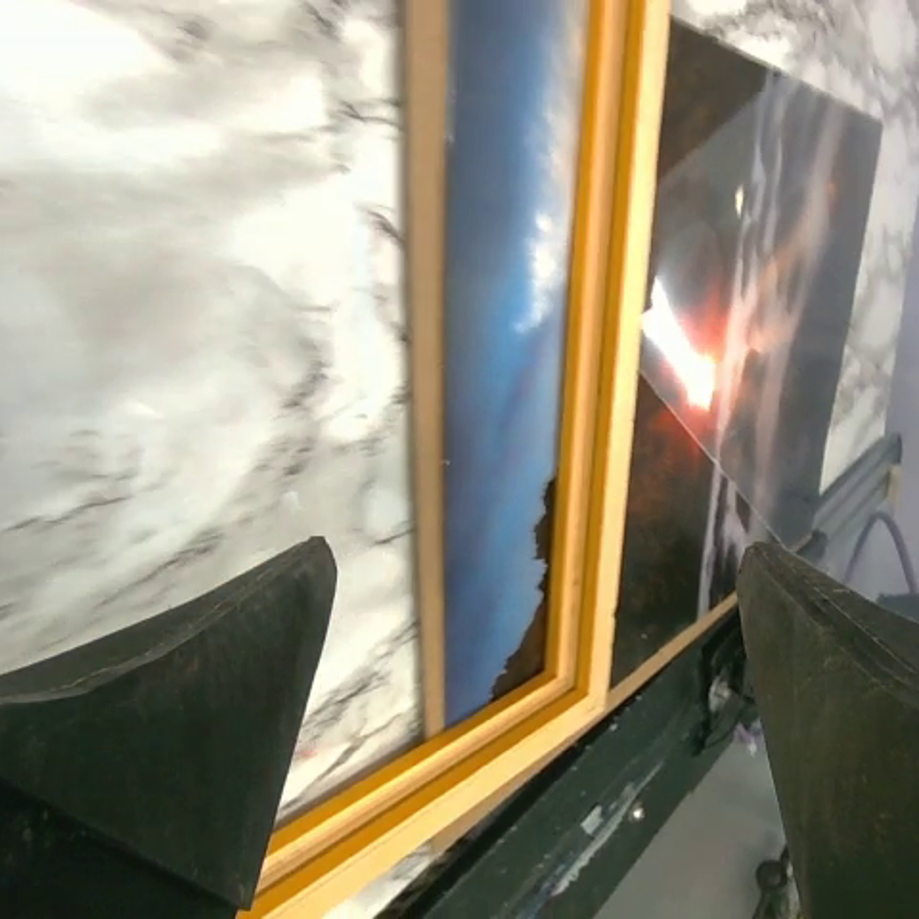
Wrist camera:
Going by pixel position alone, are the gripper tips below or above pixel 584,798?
above
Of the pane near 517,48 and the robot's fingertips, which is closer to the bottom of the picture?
the robot's fingertips
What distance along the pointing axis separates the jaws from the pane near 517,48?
16.8 centimeters
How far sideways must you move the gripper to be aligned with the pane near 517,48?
1.0 centimeters left
